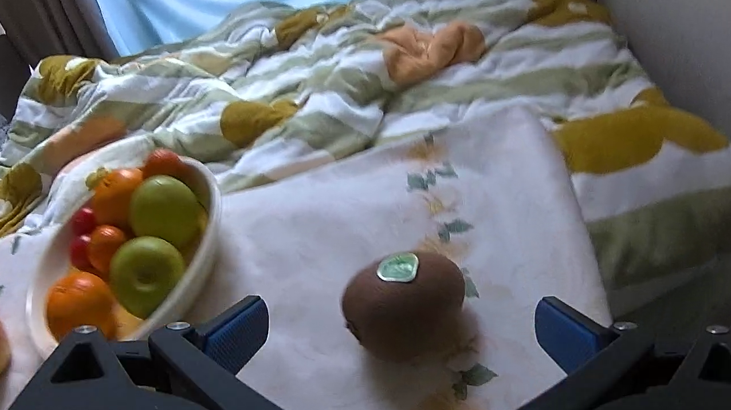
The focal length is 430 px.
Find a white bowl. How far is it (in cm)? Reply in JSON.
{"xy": [53, 267], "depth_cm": 27.7}
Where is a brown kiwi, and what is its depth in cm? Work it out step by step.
Position in the image: (400, 321)
Edge pixels: (345, 320), (464, 295)
Apparent size = √((464 − 345)² + (320 − 295)²) = 122 px
Real size ≈ 5.9 cm
Distance from the camera = focal length × real size / apparent size = 430 × 5.9 / 122 = 20.8 cm
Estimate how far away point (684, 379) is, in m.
0.061
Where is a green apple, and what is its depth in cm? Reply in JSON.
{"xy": [145, 270], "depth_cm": 22.4}
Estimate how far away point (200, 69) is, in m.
0.883
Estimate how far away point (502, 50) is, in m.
0.766
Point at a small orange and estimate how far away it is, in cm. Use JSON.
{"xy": [78, 298], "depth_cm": 21.4}
